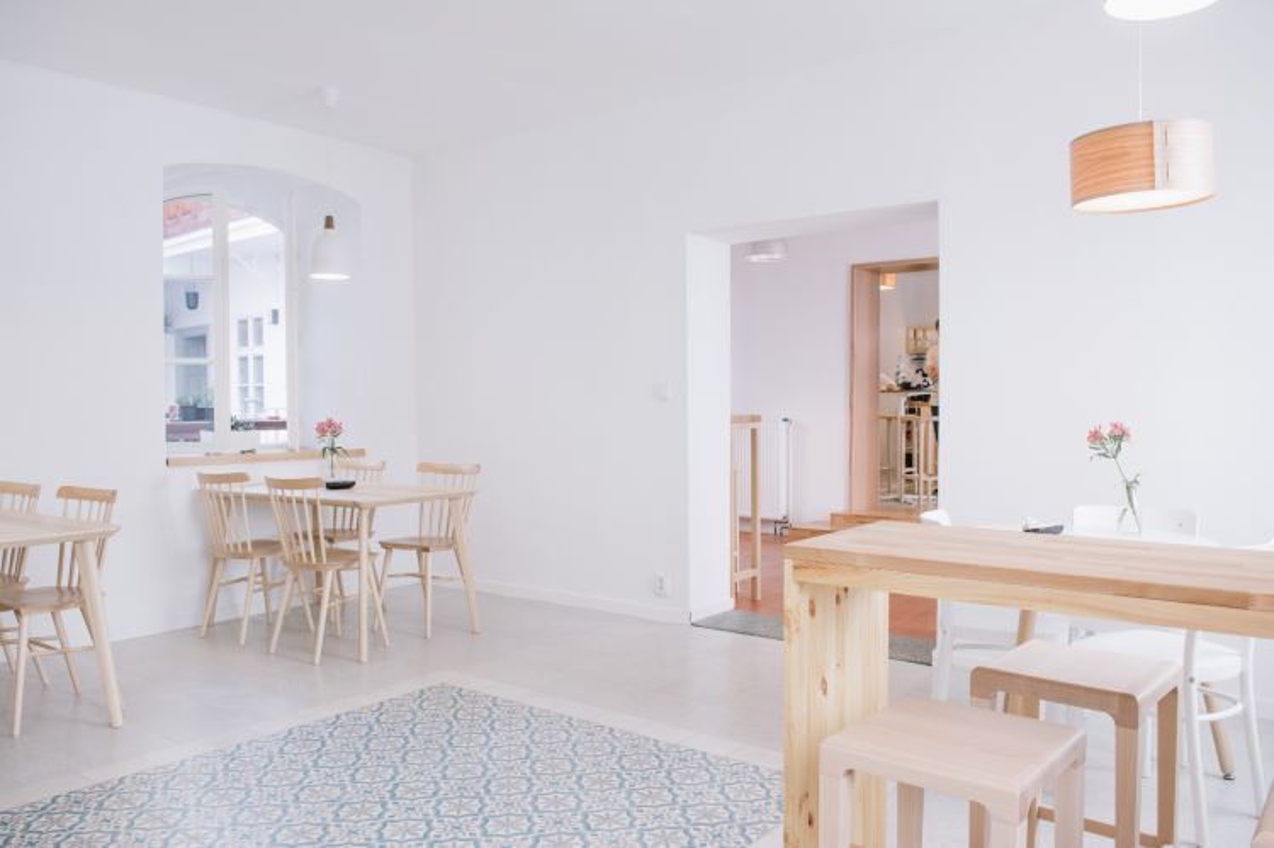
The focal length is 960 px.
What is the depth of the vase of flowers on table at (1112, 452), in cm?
324.4
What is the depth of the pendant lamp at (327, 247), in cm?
535.9
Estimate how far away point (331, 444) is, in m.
5.145
